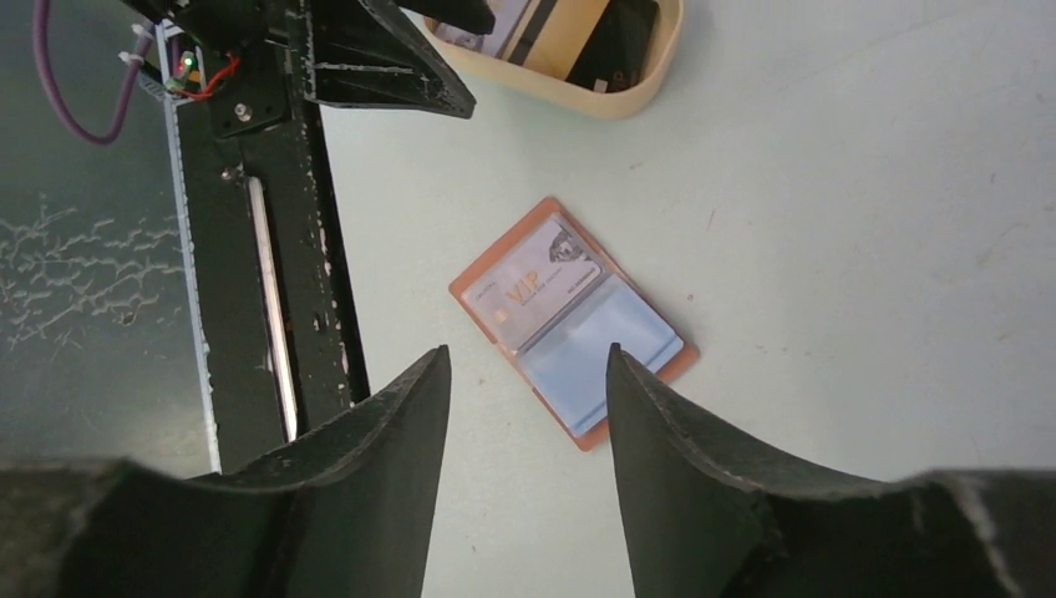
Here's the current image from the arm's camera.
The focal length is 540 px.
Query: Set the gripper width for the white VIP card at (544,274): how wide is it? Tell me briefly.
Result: Maybe 59 mm.
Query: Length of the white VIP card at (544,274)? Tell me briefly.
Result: Roughly 94 mm.
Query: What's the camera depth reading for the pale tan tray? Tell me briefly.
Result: It's about 374 mm away.
